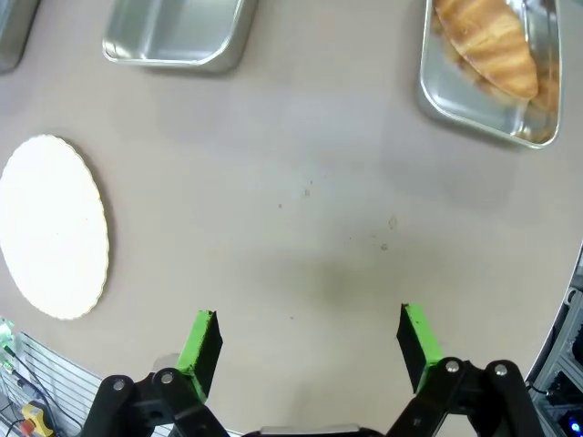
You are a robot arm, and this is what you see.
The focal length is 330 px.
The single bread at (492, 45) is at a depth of 210 millimetres.
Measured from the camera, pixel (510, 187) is 253 millimetres away.
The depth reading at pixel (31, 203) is 310 millimetres.
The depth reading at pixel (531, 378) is 1133 millimetres.
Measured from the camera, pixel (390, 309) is 285 millimetres away.
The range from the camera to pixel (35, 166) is 299 millimetres.
